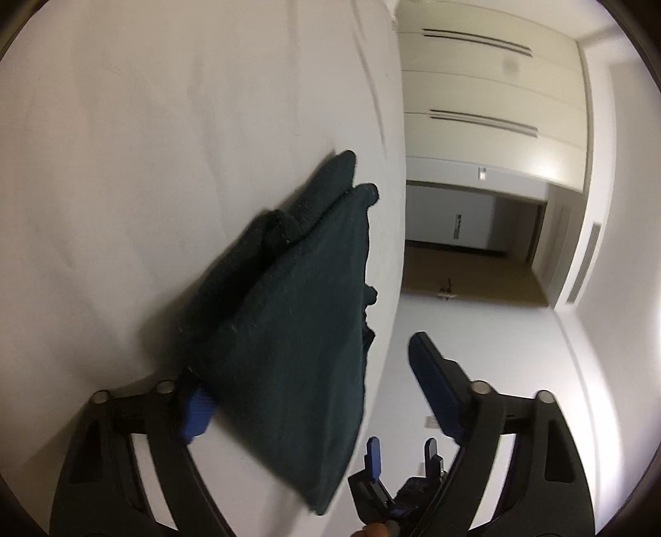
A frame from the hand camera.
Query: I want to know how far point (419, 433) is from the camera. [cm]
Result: 136.6
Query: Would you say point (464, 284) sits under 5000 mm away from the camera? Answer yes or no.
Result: yes
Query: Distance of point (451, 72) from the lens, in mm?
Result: 1439
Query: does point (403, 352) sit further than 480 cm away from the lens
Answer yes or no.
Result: no
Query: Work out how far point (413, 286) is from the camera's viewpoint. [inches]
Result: 98.4
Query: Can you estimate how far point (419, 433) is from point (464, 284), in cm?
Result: 167.6
